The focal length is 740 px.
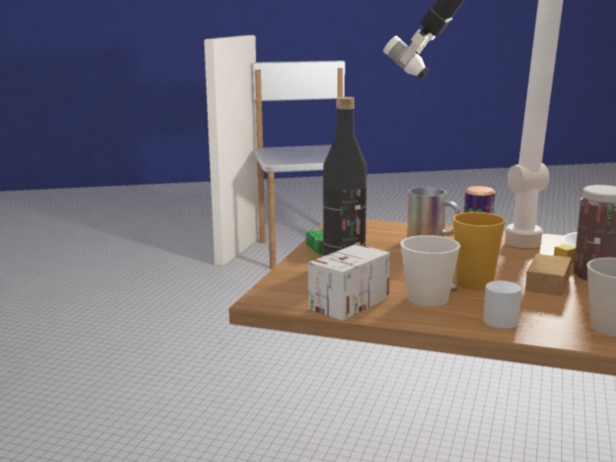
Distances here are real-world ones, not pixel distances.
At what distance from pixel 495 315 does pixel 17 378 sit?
171.5 cm

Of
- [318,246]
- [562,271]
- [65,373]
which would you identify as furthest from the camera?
[65,373]

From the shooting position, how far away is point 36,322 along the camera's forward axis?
8.829ft

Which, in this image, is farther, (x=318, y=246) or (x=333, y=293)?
(x=318, y=246)

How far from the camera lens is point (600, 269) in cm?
108.8

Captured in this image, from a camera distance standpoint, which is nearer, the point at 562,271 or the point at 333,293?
the point at 333,293

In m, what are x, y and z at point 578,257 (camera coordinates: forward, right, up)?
(1.258, 0.459, -0.045)

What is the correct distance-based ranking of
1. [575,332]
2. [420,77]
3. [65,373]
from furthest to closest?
1. [65,373]
2. [420,77]
3. [575,332]

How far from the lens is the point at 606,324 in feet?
3.428

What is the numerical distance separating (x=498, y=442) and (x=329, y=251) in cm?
93.6

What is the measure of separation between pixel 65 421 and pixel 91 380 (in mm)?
233

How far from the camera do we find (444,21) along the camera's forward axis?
1.713 metres

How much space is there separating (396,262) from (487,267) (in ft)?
0.655

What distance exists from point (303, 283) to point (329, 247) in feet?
0.281

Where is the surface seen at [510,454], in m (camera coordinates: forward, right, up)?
(1.877, 0.514, -0.566)

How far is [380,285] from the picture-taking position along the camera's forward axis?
1163 millimetres

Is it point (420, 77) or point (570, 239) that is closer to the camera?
point (570, 239)

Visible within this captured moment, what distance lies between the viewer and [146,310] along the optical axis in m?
2.786

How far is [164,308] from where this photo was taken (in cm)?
280.6

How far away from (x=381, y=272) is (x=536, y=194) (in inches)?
16.68

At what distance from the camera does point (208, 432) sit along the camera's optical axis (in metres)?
1.985

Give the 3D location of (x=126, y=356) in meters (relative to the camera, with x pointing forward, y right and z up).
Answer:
(2.418, -0.592, -0.411)

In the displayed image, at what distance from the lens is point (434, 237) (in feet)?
3.927
